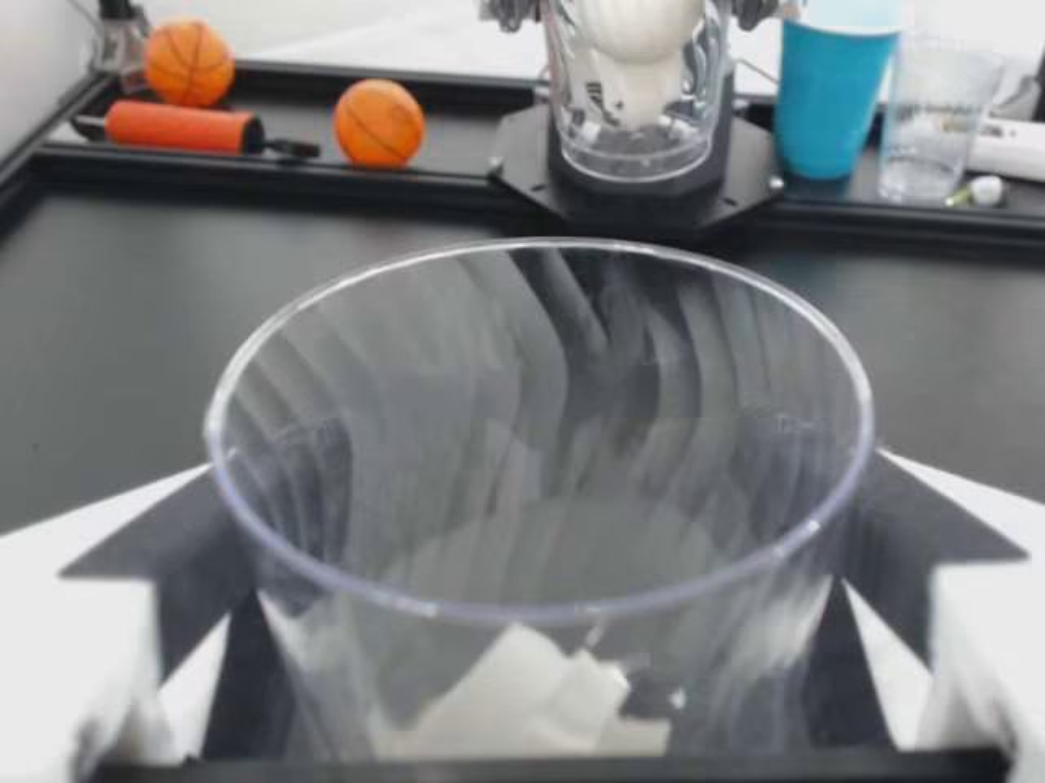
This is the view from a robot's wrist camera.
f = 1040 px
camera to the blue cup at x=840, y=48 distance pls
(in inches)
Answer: Approximately 27.5 inches.
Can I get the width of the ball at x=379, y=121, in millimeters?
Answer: That'd be about 62 millimeters.
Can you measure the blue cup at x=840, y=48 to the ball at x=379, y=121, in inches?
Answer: 12.3 inches or so.
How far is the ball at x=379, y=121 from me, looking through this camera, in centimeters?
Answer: It's roughly 70.4 centimeters from the lens.
